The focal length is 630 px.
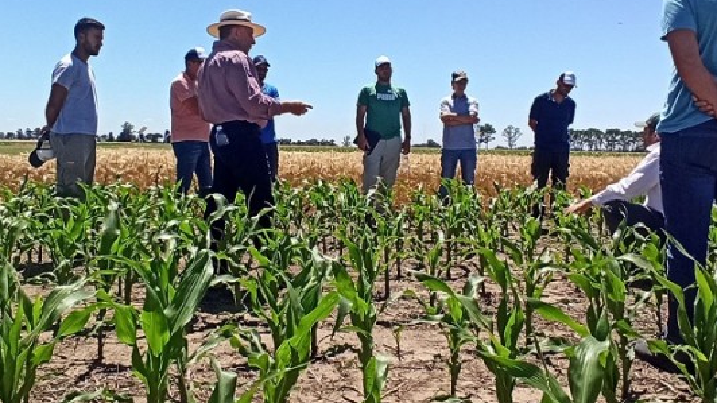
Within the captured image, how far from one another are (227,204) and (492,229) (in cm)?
212

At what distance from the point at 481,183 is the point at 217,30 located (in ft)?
34.9

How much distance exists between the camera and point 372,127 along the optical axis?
26.0 ft

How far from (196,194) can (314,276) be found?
11.4ft

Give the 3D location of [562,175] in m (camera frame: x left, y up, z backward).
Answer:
(-2.87, 0.39, -9.22)

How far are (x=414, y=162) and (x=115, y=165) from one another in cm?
1018

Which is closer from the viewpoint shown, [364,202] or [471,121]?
[364,202]

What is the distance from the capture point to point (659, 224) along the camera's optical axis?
459cm

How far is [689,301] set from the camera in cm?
325

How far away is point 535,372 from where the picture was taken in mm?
1822

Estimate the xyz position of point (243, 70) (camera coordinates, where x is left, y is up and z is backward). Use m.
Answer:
(0.84, 0.95, -4.45)

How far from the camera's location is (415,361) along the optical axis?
333cm

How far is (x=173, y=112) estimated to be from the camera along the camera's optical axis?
6.04 meters

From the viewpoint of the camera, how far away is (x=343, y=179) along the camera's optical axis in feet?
26.1

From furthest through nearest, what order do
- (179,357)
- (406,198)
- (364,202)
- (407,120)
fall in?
(406,198)
(407,120)
(364,202)
(179,357)

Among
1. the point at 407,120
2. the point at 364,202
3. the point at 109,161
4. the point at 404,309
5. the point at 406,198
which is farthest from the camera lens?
the point at 109,161

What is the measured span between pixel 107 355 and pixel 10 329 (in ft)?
4.59

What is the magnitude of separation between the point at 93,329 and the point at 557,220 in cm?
465

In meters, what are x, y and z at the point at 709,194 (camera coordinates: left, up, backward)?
(-1.62, 0.04, -3.08)

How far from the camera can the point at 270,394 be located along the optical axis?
204 cm

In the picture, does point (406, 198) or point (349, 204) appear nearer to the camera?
point (349, 204)

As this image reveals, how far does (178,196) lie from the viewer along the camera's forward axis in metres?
5.60

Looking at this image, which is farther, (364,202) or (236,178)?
(364,202)
